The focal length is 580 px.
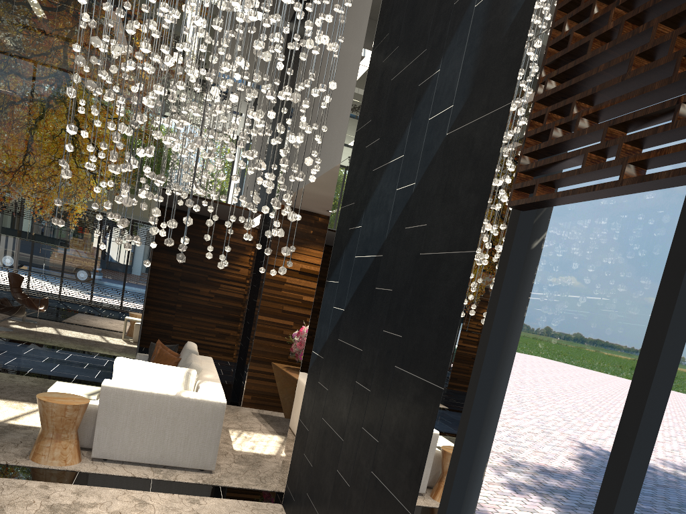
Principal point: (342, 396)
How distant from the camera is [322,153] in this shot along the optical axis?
534cm

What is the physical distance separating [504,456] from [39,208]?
743 cm

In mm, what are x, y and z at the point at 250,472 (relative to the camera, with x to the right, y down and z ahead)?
(-863, 718, 5412)

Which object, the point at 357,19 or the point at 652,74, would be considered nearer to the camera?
the point at 652,74

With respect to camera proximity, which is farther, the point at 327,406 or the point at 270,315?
the point at 270,315

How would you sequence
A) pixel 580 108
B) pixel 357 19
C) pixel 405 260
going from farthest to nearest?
1. pixel 357 19
2. pixel 405 260
3. pixel 580 108

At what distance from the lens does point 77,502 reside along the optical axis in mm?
4021

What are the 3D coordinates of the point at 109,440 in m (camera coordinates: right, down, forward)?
(-1.95, 0.37, 4.84)

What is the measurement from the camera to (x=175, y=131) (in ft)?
27.4

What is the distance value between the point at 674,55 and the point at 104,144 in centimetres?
210

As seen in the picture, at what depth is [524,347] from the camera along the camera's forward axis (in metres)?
1.85

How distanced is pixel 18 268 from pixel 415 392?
302 inches

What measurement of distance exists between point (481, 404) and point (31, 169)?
24.1 feet

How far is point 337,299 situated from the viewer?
4099mm

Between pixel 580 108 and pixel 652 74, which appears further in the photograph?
pixel 580 108

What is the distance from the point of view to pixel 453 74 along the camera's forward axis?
273cm

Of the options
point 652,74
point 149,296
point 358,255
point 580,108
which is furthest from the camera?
point 149,296

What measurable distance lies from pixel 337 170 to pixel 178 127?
2.11 m

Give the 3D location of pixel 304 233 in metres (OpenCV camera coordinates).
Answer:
(-0.52, -2.19, 7.80)

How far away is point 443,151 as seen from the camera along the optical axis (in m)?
2.71

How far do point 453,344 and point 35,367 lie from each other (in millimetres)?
7284

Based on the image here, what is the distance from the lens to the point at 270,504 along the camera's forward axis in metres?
4.70

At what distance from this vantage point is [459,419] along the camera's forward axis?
2186 mm
